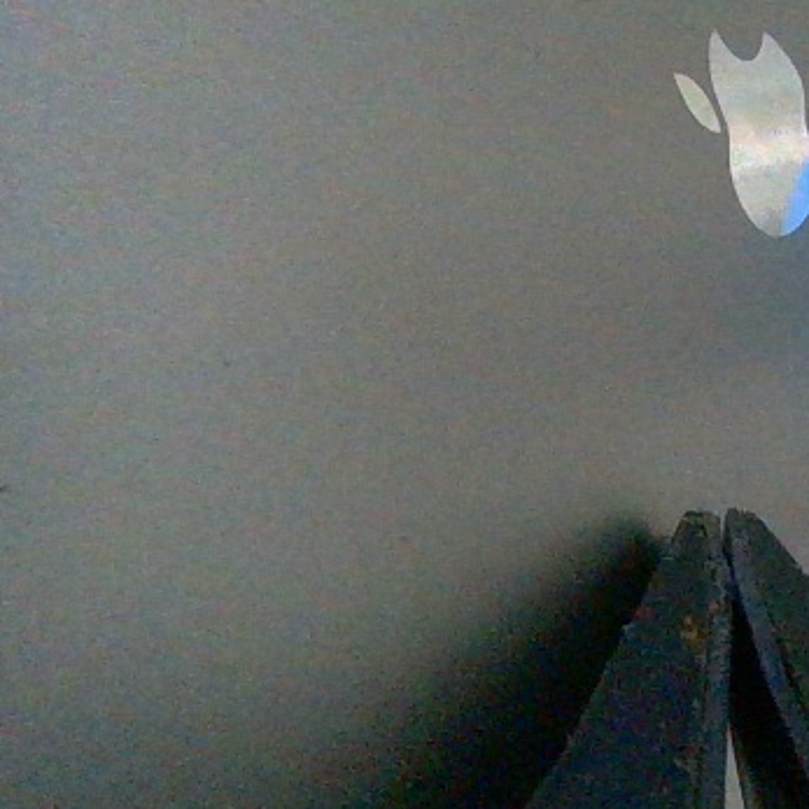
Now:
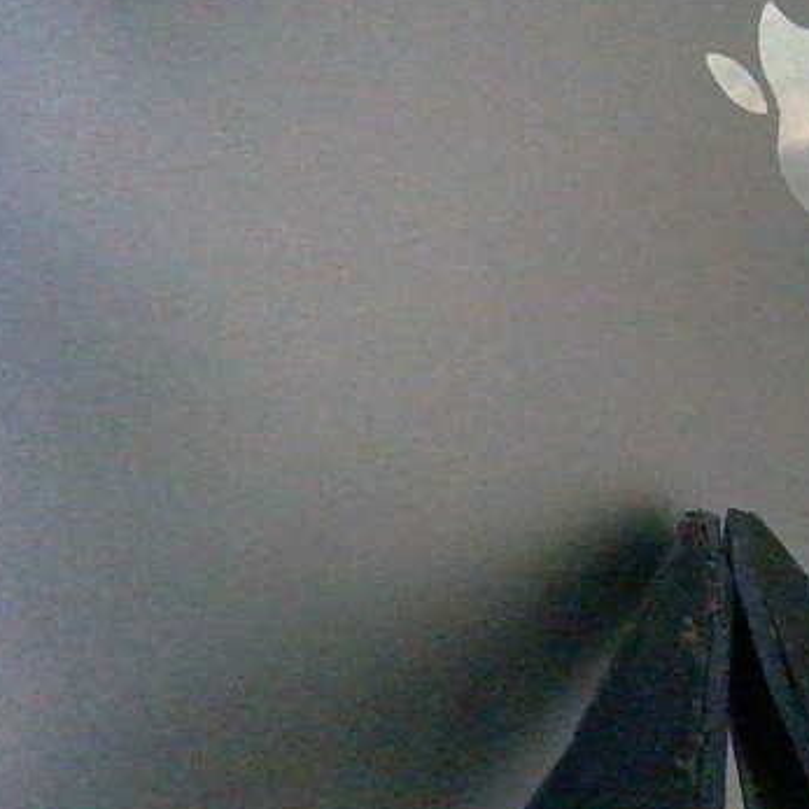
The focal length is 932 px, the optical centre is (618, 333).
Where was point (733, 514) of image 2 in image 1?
on the gripper
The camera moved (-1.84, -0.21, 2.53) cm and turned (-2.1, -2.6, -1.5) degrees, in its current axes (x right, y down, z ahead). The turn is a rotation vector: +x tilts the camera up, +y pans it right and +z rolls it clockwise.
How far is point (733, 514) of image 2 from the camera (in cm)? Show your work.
Same point in image 1: it moves with the camera, so can't triangulate
Estimated depth: about 8.5 cm
